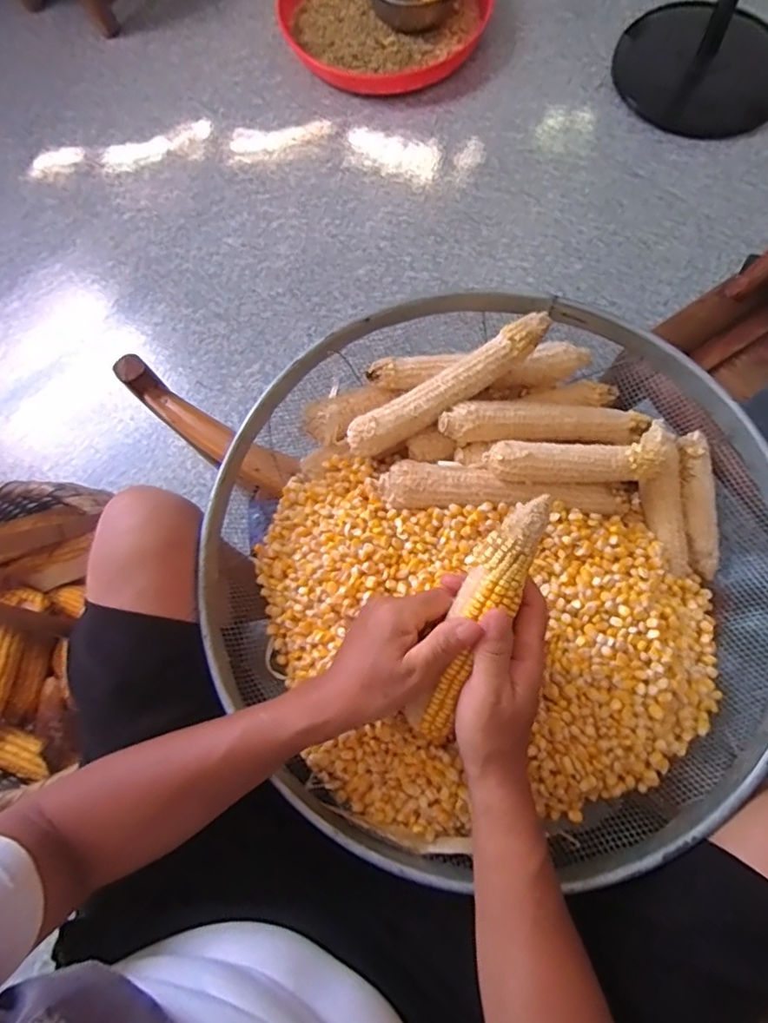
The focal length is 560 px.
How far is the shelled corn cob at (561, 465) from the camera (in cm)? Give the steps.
Opposite edges: (483, 461), (659, 466)
Actual size ≈ 15.5 cm
Size in pixels = √((659 - 483)² + (466 - 461)²) = 176 px
Depth = focal length × actual size / size in pixels = 560 × 15.5 / 176 = 49.3 cm
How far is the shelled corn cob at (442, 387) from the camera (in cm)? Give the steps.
Opposite edges: (350, 448), (550, 325)
Actual size ≈ 22.0 cm
Size in pixels = √((550 - 350)² + (448 - 325)²) = 235 px
Depth = focal length × actual size / size in pixels = 560 × 22.0 / 235 = 52.4 cm
